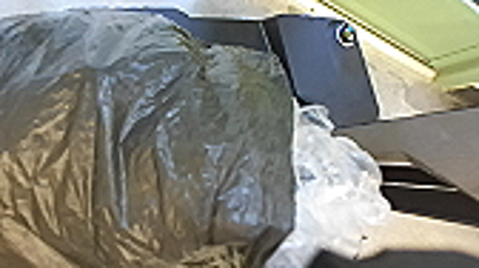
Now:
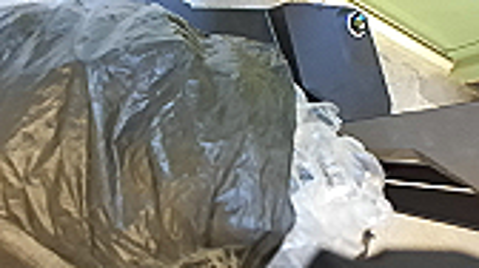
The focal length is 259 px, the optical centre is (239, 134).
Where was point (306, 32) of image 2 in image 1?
[298, 43]
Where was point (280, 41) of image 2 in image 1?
[275, 51]
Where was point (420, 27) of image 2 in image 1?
[402, 36]
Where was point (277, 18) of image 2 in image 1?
[272, 29]
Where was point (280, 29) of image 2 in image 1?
[275, 40]
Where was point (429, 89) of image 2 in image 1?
[413, 97]
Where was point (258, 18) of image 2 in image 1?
[252, 29]
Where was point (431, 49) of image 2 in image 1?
[414, 58]
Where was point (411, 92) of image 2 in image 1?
[398, 100]
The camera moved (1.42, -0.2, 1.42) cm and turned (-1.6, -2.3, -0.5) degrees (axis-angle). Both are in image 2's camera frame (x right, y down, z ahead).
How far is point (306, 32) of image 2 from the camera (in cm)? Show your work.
Same point in image 1: (298, 43)
Lens distortion: small
Corrected for the turn = (298, 43) rotated by (1.6, 2.3, 0.5) degrees = (311, 34)
Shift in x = 311 - 306 = 5 px, too small to triangulate
Estimated depth ~ 54.6 cm
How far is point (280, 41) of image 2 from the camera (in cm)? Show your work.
Same point in image 1: (275, 51)
Lens distortion: small
Corrected for the turn = (275, 51) rotated by (1.6, 2.3, 0.5) degrees = (287, 43)
Shift in x = 287 - 280 = 7 px, too small to triangulate
Estimated depth ~ 54.8 cm
